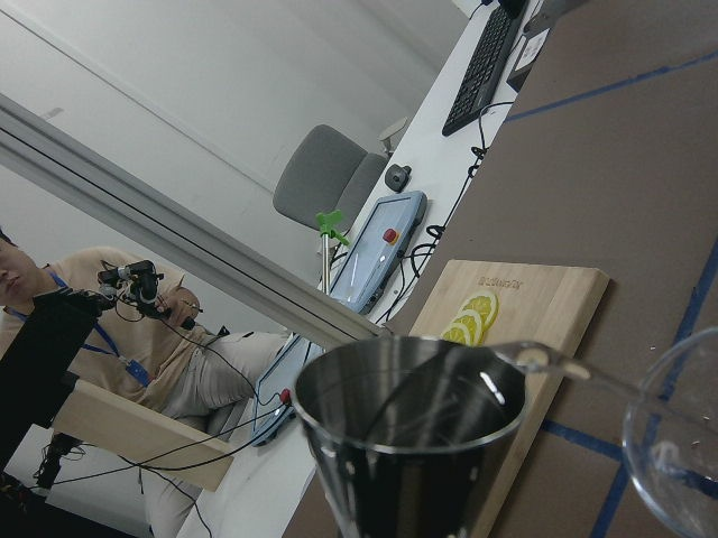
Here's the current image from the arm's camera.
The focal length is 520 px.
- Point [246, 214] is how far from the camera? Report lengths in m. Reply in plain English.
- Somewhere near 2.58 meters.
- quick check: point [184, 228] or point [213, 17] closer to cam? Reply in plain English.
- That would be point [184, 228].
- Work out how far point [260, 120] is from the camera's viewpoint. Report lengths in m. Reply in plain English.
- Estimated at 2.60 meters.
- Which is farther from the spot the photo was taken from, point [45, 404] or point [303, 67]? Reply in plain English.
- I think point [303, 67].
